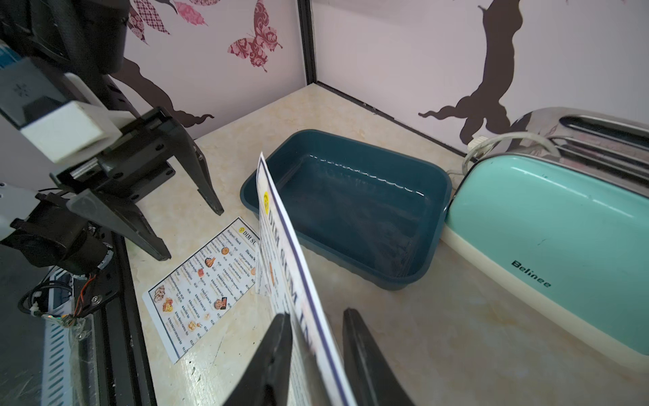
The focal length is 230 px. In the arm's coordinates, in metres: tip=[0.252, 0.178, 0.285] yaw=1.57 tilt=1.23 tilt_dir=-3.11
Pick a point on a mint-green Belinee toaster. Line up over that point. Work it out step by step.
Mint-green Belinee toaster: pixel (548, 219)
Going straight down, the gripper lands at: (318, 325)
Gap right in the picture ≈ 0.260 m
Gap up in the picture ≈ 0.139 m
Picture right, in the arm's axes = (cos(yaw), sin(yaw)) = (cos(1.57), sin(1.57)) = (0.001, 1.000)
Picture up, in the arm's axes = (-sin(yaw), cos(yaw)) = (-1.000, 0.001)
Move = gap right × picture right + gap up × picture up = 0.260 × (0.001, 1.000) + 0.139 × (-1.000, 0.001) = (-0.139, 0.260) m
New position = tip + move = (0.252, 0.178) + (-0.139, 0.260) = (0.113, 0.438) m
Length of the move = √((-0.139)² + 0.260²) = 0.295 m
Lined up before the move (within 0.02 m)? 0.295 ≥ 0.02, so no
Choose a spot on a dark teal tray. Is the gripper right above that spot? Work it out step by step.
Dark teal tray: pixel (366, 198)
Going straight down, the gripper lands at: (318, 325)
Gap right in the picture ≈ 0.083 m
Gap up in the picture ≈ 0.312 m
Picture right, in the arm's axes = (cos(yaw), sin(yaw)) = (cos(1.57), sin(1.57)) = (0.001, 1.000)
Picture up, in the arm's axes = (-sin(yaw), cos(yaw)) = (-1.000, 0.001)
Move = gap right × picture right + gap up × picture up = 0.083 × (0.001, 1.000) + 0.312 × (-1.000, 0.001) = (-0.312, 0.083) m
New position = tip + move = (0.252, 0.178) + (-0.312, 0.083) = (-0.060, 0.261) m
Length of the move = √((-0.312)² + 0.083²) = 0.323 m
Lined up (within 0.02 m)? 0.323 ≥ 0.02, so no
